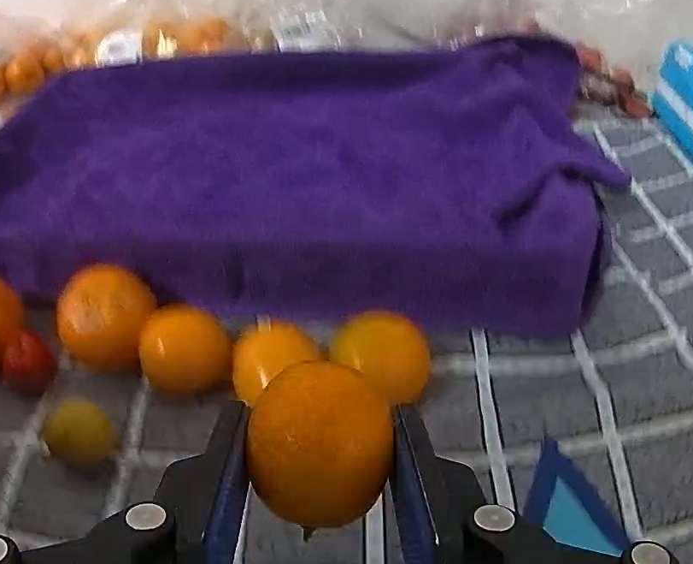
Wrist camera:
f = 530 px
Where along the depth axis is the spot at pixel <688, 138>, counting from the camera? Answer: 284 millimetres
How long would a straight line from the spot at pixel <205, 130> to the spot at pixel <637, 439> be? Answer: 294 millimetres
Estimate the camera's range to the spot at pixel <205, 130>. Answer: 321 millimetres
How far away does the spot at pixel <241, 149> sit from the point where this was shot? Answer: 303 millimetres
What depth would a depth sensor at the camera report for the spot at pixel <24, 34>? Answer: 401 millimetres
Can you tell how far the spot at pixel <637, 439> is from the camera? Answer: 160 millimetres
Between the spot at pixel <454, 44> and the spot at pixel <503, 284>, which is nearer the lens? Answer: the spot at pixel <503, 284>
